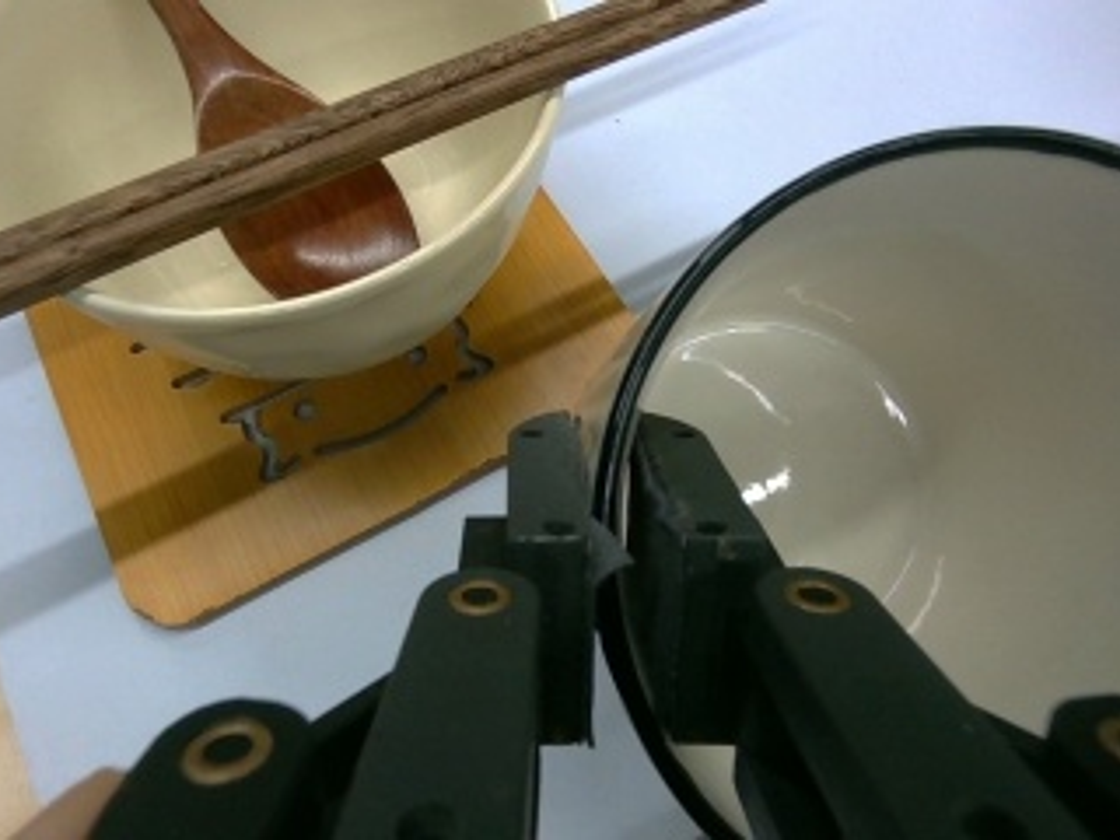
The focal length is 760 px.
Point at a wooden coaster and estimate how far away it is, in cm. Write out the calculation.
Location: (243, 470)
Opposite edges: (86, 475), (612, 294)
Size in the image = √((612 − 86)² + (475 − 294)²) = 556 px
True size ≈ 14.0 cm
Depth = focal length × true size / size in the image = 760 × 14.0 / 556 = 19.1 cm
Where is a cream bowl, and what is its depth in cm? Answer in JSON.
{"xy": [61, 96], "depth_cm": 16.9}
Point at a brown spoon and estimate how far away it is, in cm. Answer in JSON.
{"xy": [330, 236], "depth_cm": 17.1}
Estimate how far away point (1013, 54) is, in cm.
24.1
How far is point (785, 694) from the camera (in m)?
0.06
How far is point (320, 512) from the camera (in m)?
0.18
